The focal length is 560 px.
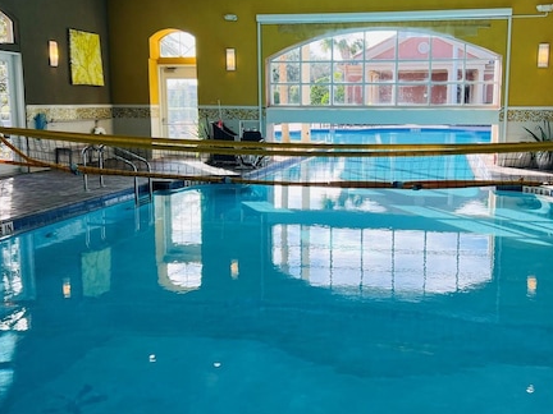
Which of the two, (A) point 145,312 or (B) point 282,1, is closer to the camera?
(A) point 145,312

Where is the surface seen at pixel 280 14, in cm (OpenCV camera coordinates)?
(10, -435, 1256)

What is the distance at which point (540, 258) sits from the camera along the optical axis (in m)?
5.87

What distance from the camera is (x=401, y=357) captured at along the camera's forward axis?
12.5ft

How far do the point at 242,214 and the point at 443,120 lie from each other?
19.8 ft

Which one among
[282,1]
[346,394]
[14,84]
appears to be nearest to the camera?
[346,394]

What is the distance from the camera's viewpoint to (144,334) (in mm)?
4302

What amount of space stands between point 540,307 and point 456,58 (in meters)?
8.94

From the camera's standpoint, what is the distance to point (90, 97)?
42.0 ft

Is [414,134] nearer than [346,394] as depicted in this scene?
No

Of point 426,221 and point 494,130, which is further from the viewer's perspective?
point 494,130

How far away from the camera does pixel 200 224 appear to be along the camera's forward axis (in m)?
7.77

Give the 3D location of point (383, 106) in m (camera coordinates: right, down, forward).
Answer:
(2.44, -2.30, 12.65)

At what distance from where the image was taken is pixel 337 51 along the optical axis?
505 inches

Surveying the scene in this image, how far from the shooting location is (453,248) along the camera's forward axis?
632 cm

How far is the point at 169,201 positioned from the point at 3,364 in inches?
215

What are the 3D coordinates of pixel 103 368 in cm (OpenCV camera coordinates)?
(-110, 103, 378)

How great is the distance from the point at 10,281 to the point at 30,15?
7.03m

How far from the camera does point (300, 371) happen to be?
369 centimetres

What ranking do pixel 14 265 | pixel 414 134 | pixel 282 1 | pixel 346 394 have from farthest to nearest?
1. pixel 414 134
2. pixel 282 1
3. pixel 14 265
4. pixel 346 394

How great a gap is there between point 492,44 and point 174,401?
10784 mm

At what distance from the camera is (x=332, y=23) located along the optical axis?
12367 mm

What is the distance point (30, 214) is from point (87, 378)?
3902 millimetres
